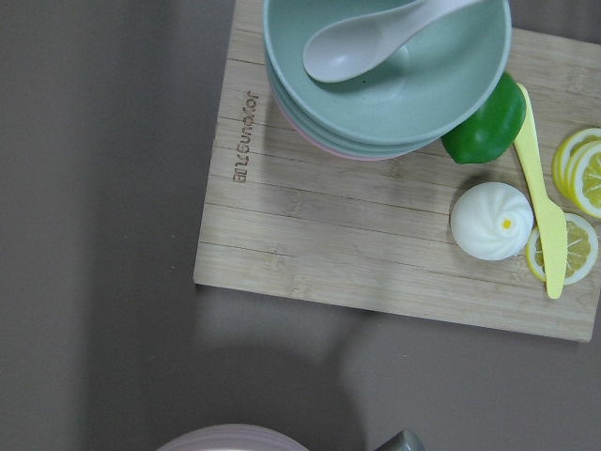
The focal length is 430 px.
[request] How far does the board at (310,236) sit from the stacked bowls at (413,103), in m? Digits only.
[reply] 0.126
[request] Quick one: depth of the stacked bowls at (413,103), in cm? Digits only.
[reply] 27.5
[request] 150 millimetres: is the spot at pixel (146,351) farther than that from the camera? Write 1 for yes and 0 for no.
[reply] 1
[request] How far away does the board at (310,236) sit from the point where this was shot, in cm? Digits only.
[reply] 34.2
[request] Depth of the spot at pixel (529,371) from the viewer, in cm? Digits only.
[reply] 37.3
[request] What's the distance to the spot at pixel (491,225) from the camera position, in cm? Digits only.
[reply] 31.5
